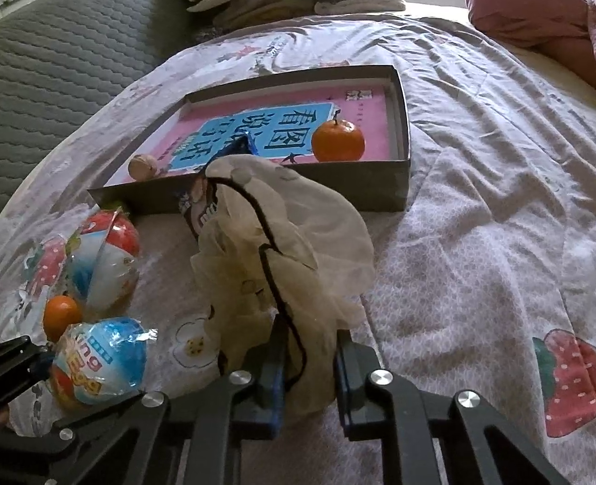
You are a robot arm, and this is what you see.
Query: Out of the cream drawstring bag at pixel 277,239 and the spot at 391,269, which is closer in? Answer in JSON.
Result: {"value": "cream drawstring bag at pixel 277,239"}
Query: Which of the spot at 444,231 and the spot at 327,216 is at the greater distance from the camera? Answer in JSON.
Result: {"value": "spot at 444,231"}
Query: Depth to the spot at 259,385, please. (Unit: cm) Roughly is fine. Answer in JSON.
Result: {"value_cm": 8}
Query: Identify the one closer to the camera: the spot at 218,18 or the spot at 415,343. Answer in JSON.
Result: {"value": "spot at 415,343"}
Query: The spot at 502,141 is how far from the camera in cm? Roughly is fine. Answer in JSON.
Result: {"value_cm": 19}
